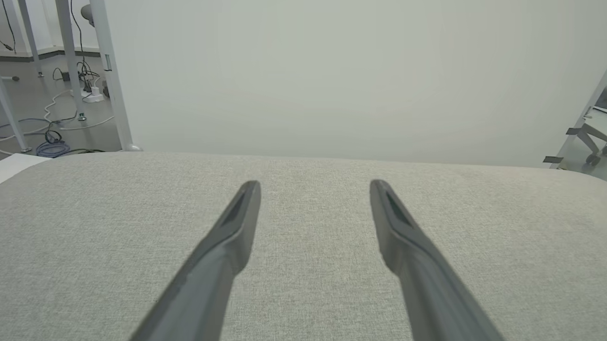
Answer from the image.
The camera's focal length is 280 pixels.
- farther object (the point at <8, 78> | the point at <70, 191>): the point at <8, 78>
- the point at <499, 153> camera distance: 79 cm
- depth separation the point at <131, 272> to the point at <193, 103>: 42 cm
